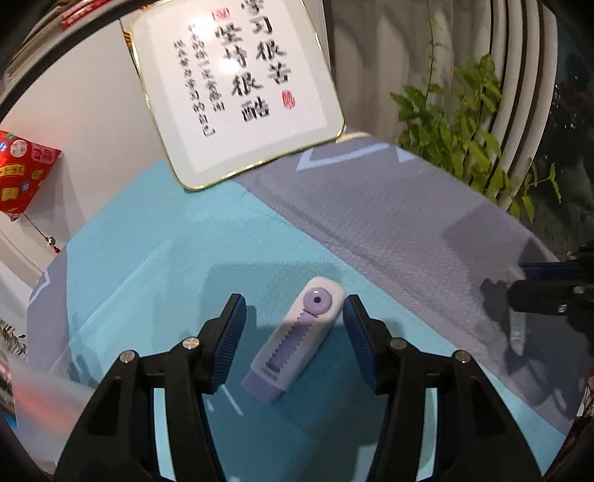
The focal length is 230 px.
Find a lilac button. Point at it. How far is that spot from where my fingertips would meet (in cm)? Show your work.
Where the fingertips would meet: pixel (297, 301), depth: about 13.1 cm
Lilac button: pixel (318, 298), depth: about 12.0 cm
Forward = object depth - fingertip depth = 12.0 - 13.1 = -1.1 cm
Right of the fingertips: about 1.1 cm
Down from the fingertips: about -0.4 cm
Total distance = sqrt(forward^2 + right^2 + down^2) = sqrt((-1.1)^2 + 1.1^2 + (-0.4)^2) = 1.6 cm
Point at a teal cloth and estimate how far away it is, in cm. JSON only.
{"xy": [157, 263], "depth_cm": 16.9}
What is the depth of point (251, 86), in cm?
18.6
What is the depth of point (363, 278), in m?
0.141
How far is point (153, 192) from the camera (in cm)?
23.3
